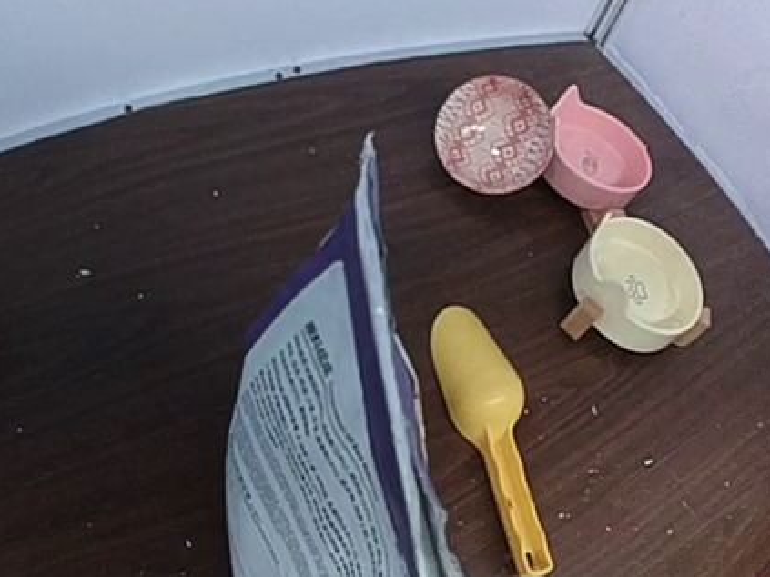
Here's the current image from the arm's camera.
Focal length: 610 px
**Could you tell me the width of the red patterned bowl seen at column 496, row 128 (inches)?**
4.5 in

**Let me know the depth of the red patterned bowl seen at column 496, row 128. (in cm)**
60.1 cm

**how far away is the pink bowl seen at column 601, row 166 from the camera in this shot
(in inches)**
24.3 in

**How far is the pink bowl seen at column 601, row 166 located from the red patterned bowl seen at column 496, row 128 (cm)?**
12.8 cm

